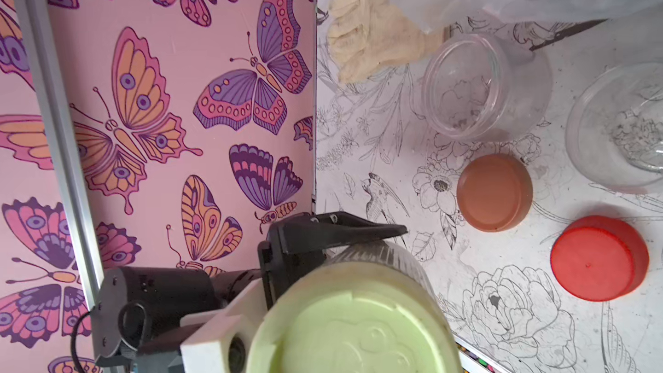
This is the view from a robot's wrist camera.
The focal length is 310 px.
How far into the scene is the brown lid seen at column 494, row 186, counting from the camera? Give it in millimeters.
343

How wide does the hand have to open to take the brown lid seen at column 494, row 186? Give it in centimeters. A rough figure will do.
8

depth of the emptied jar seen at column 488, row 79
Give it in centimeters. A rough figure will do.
25

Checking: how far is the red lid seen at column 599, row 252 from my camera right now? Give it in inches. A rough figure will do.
11

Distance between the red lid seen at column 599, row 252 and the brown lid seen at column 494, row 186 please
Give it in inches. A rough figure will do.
5

